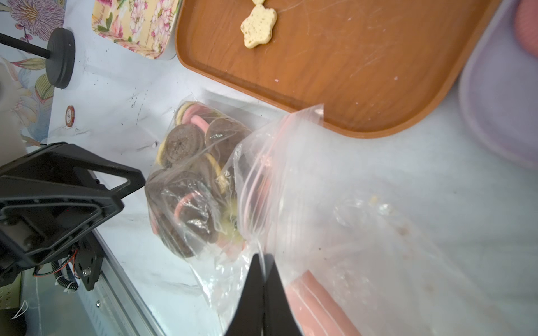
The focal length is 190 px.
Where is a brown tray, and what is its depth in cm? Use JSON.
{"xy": [372, 57], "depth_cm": 11.3}
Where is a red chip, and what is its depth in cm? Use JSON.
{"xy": [70, 112], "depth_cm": 37.1}
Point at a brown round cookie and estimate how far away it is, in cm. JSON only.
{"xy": [183, 144], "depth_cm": 14.0}
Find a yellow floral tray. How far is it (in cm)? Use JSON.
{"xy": [135, 23], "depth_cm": 25.1}
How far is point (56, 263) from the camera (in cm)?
37.6
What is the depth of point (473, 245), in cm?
9.2
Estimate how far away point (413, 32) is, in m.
0.10
